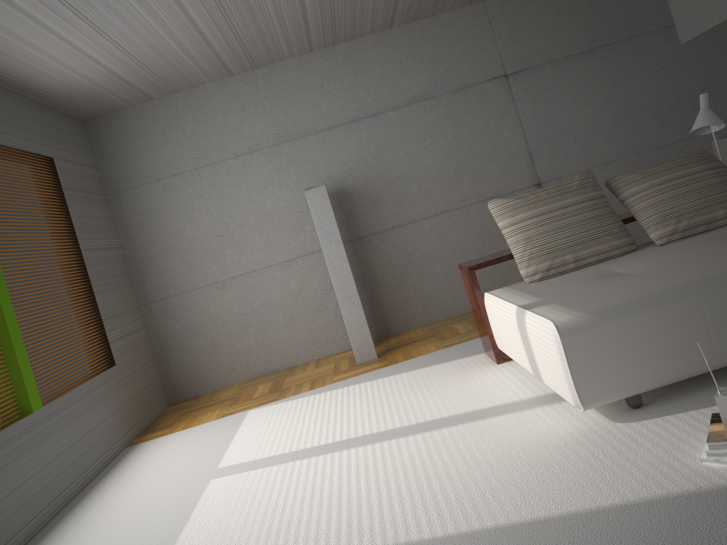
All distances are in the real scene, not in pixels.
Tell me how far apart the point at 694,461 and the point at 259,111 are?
18.0 ft

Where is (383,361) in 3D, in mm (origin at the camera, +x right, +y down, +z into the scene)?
(177, 790, 5883)

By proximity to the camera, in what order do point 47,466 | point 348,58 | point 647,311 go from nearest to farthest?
point 647,311
point 47,466
point 348,58

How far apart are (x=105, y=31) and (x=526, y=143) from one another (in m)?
4.30

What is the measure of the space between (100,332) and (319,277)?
2.21 meters

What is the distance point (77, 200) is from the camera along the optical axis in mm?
6050

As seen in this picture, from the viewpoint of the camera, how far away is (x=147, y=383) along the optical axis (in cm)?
653

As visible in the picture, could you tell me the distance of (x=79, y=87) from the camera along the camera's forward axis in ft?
18.9

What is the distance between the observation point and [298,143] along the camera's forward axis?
6.88 metres

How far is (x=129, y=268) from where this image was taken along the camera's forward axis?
6.92 m

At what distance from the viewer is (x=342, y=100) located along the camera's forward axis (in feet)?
22.5

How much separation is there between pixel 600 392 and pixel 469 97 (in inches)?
179

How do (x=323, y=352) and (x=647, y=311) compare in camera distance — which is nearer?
(x=647, y=311)

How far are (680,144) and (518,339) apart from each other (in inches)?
175

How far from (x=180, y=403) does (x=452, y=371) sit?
11.0 feet

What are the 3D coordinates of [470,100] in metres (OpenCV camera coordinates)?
(1.15, -1.84, 6.90)

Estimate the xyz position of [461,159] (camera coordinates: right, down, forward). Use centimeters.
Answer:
(105, -121, 694)

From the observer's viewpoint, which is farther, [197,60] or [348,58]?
[348,58]

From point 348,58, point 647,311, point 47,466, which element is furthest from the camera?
point 348,58

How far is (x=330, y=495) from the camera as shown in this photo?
3.25 meters

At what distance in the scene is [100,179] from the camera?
6801mm

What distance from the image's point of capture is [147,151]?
685cm
